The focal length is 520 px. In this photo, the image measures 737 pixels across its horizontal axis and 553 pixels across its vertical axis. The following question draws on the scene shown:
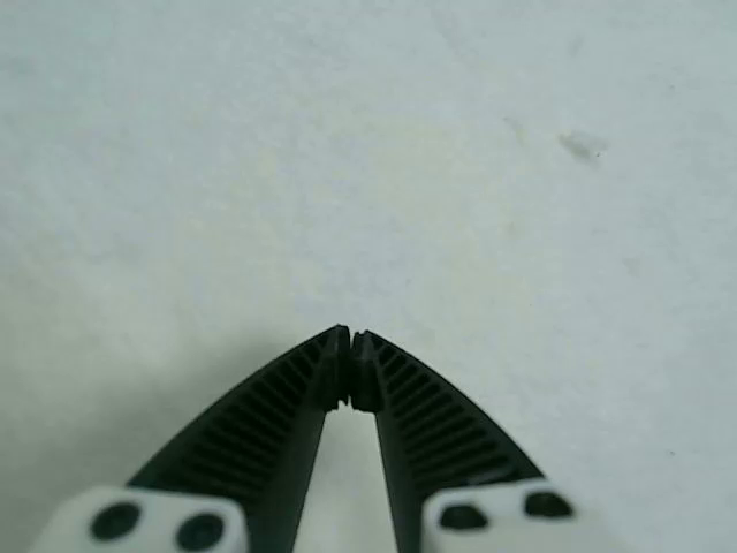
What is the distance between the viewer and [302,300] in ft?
0.489

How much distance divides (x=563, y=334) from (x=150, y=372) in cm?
11.9

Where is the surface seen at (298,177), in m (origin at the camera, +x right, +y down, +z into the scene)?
(-0.019, -0.027, 0.153)

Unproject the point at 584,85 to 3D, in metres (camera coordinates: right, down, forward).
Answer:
(0.071, -0.059, 0.169)

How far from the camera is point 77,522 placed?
0.070 m

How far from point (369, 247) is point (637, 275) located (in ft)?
0.277

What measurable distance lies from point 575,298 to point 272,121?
10.5 centimetres

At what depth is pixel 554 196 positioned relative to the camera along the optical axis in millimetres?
163

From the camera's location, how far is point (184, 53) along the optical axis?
15.2 cm

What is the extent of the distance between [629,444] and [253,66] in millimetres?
158

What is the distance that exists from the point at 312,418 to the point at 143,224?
77 mm

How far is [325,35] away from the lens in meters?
0.159

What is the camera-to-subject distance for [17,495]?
0.134 metres

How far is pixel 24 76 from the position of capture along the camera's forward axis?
0.145m

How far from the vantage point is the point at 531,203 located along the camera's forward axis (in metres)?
0.162

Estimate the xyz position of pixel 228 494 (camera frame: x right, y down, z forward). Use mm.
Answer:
(-20, 34, 80)

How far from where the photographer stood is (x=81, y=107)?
146 millimetres

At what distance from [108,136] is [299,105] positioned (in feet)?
0.178
